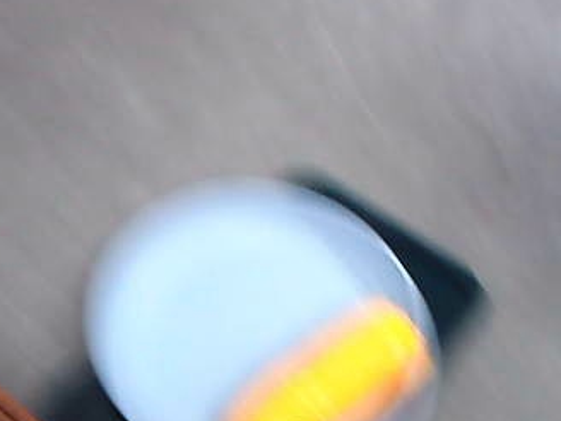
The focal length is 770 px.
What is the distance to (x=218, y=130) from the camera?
0.627 metres

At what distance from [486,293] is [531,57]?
274mm

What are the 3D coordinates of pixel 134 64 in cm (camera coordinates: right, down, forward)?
(-12.5, -12.4, 67.6)

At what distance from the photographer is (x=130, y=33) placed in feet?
2.310

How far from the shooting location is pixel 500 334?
0.508 meters

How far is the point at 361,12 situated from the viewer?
2.420 feet

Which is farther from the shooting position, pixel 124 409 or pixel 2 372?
pixel 2 372

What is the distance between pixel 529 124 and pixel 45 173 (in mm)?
388

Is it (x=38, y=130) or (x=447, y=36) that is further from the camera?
(x=447, y=36)

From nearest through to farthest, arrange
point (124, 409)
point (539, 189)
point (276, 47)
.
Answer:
point (124, 409)
point (539, 189)
point (276, 47)

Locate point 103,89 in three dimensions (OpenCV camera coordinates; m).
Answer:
(-0.146, -0.099, 0.653)

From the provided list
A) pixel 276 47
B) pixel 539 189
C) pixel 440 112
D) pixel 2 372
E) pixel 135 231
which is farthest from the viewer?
pixel 276 47

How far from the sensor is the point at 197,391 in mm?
466

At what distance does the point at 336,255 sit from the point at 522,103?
0.241m

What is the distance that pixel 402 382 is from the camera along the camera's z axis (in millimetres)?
452

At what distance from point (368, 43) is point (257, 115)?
13.9 cm

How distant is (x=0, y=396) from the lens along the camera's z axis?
39.2cm

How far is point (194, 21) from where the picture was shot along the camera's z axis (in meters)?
0.719

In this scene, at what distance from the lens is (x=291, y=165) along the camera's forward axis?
60.6 centimetres

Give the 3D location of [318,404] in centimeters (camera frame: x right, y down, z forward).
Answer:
(2.1, 10.8, 42.7)

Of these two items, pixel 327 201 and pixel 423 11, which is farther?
pixel 423 11

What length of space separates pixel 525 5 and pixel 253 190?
35.4 centimetres

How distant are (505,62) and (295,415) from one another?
1.363 feet
